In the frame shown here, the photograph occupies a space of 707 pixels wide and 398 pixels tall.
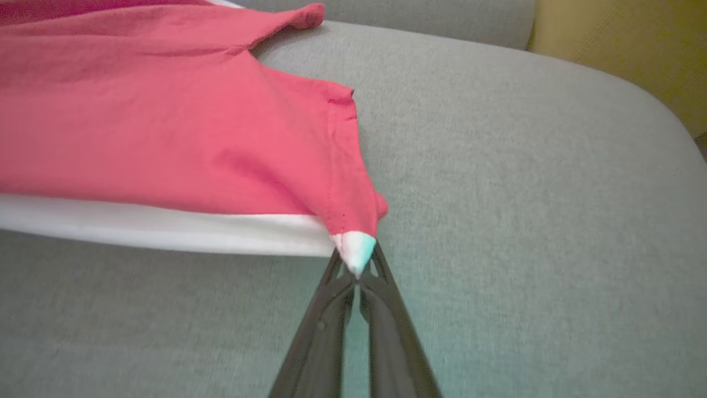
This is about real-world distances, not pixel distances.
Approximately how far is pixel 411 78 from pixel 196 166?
0.650ft

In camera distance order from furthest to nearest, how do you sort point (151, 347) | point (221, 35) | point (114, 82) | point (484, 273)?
point (221, 35), point (114, 82), point (484, 273), point (151, 347)

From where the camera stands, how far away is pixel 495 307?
0.546ft

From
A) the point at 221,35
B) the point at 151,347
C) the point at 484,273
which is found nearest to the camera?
the point at 151,347

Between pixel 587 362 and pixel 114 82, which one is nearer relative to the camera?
pixel 587 362

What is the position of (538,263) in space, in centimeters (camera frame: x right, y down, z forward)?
(12.4, 2.9, 18.1)

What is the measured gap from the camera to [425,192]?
0.634 ft

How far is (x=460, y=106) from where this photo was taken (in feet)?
0.787

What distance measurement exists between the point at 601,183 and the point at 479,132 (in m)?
0.109

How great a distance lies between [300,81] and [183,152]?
101 mm

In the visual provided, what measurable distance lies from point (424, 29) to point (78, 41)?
1.253 feet

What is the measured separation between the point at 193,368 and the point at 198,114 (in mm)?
162

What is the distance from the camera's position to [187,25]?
240mm

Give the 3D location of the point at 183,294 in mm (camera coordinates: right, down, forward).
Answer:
(-96, 41, 152)

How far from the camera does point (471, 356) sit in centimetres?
15.5

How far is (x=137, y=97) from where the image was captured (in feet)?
0.640

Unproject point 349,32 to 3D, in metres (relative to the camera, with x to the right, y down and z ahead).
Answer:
(-0.005, -0.194, 0.277)

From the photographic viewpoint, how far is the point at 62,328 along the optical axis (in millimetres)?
140

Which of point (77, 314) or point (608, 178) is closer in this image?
point (77, 314)

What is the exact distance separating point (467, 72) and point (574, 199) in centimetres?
15.5

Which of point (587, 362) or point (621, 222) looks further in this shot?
point (621, 222)

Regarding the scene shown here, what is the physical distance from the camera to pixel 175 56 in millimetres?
217

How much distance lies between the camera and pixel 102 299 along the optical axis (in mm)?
147
